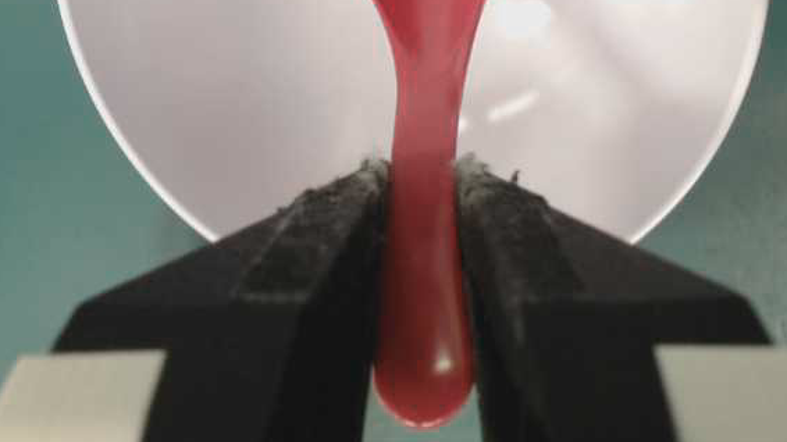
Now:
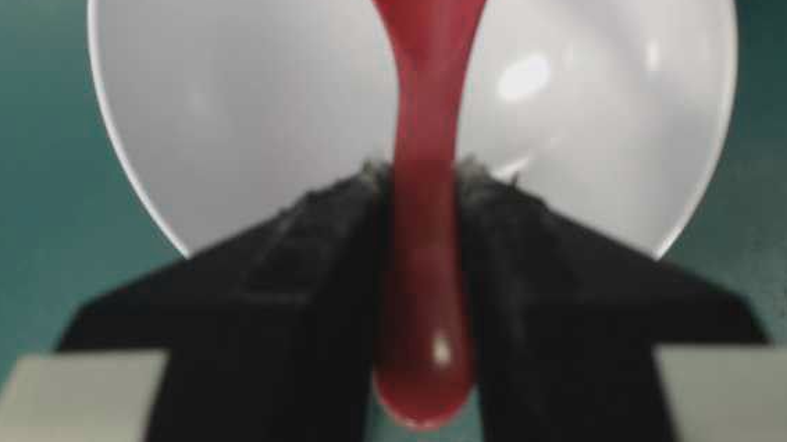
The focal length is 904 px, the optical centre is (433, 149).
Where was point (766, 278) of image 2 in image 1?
[782, 223]
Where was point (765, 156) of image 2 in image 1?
out of view
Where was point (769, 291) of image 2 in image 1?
[784, 236]
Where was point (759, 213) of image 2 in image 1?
[778, 154]
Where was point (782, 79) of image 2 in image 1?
out of view
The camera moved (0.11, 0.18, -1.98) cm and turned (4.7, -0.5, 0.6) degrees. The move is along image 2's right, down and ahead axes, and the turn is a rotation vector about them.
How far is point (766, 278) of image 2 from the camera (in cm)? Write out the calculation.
In image 1: (782, 223)
Lens distortion: small
Corrected for the turn = (782, 223) rotated by (-4.7, 0.5, -0.6) degrees = (796, 295)
Shift in x = 796 - 766 = 30 px
Pixels from centre = 796 - 433 = 363 px
Depth = (focal length * move right - pixels from centre * move ahead) / shift = (904 * 0.11 - 363 * (-1.98)) / 30 = (99.44 - (-718.74)) / 30 = 818.18 / 30 = 27.3 cm
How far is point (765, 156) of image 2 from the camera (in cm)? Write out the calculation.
In image 1: out of view, so can't triangulate
Depth by eye ≈ 26.3 cm
